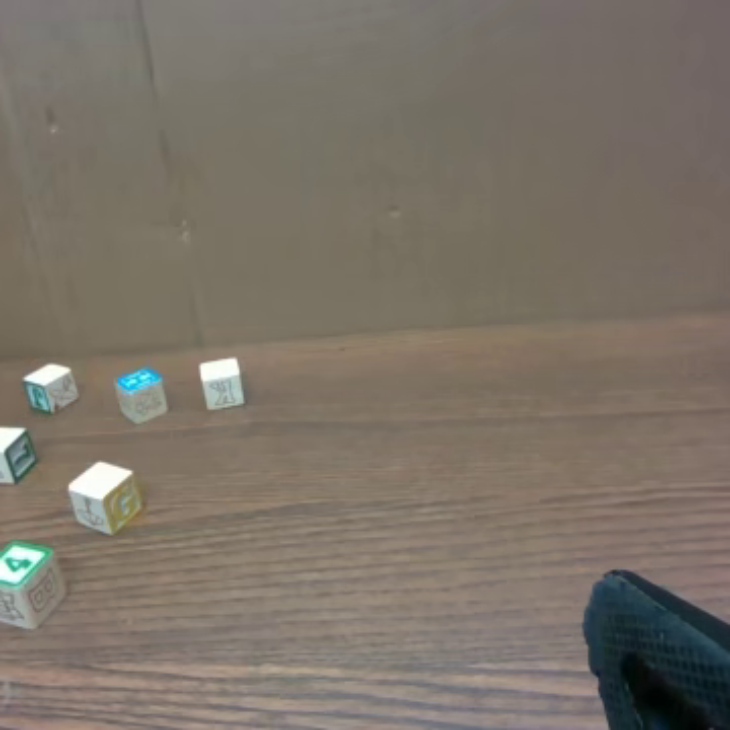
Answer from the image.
> How wide do my fingers need to spread to hold the white block seen at (106, 495)?
a. 21 mm
b. 10 mm
c. 97 mm
d. 45 mm
d.
